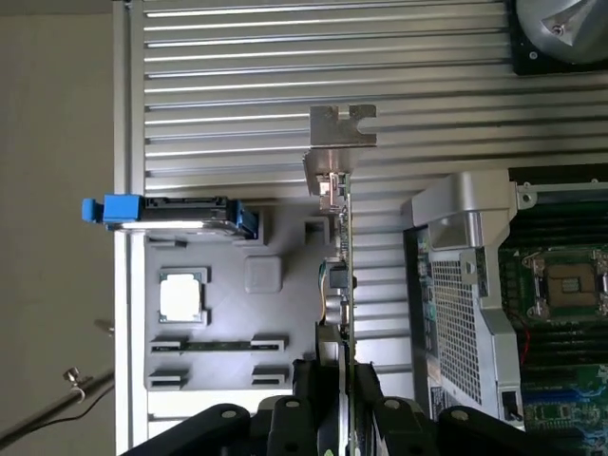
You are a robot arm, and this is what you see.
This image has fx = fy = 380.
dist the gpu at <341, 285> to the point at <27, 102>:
65.0 inches.
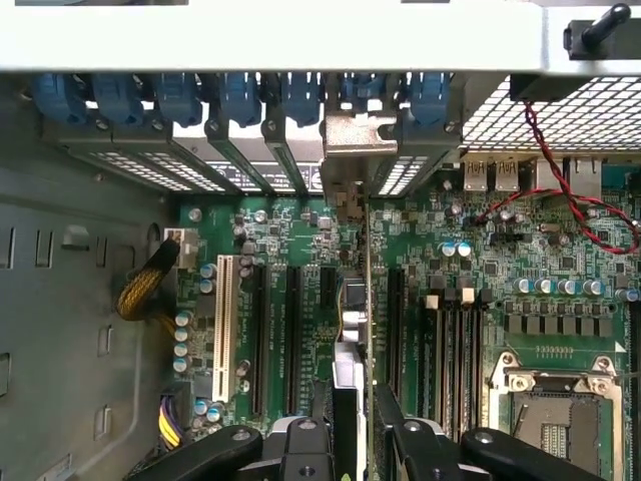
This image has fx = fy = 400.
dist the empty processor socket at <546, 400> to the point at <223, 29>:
9.9 inches.
